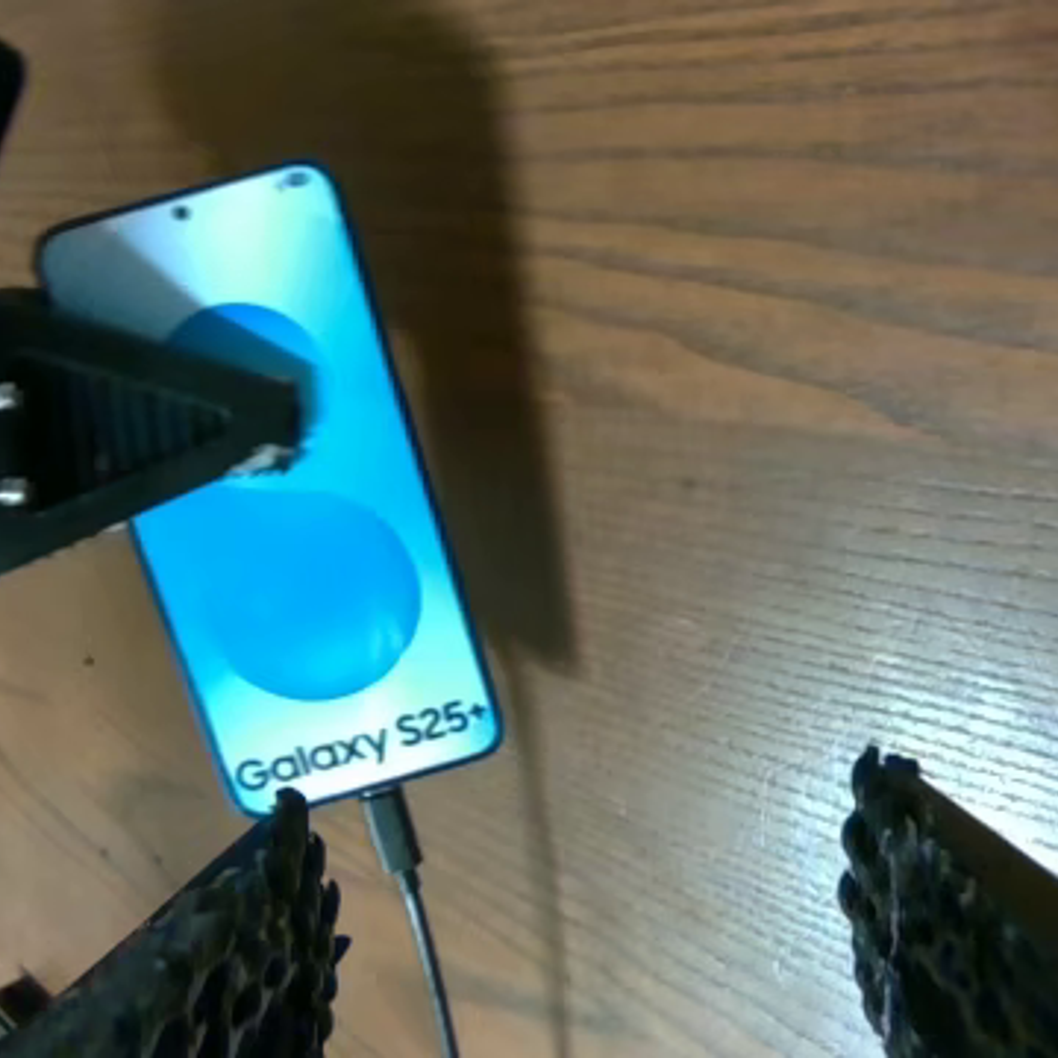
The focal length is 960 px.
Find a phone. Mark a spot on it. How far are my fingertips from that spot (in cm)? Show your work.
Where the fingertips would meet: pixel (553, 875), depth ≈ 9.5 cm
Phone: pixel (301, 562), depth ≈ 23.4 cm
Forward = object depth - fingertip depth = 23.4 - 9.5 = 13.9 cm
Right of the fingertips ≈ -6.2 cm
Down from the fingertips ≈ -2.6 cm
Straight-line distance = √(forward² + right² + down²) = √(13.9² + (-6.2)² + (-2.6)²) = 15.4 cm
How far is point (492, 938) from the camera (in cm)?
30.8
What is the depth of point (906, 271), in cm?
19.7
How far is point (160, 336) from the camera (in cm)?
22.3
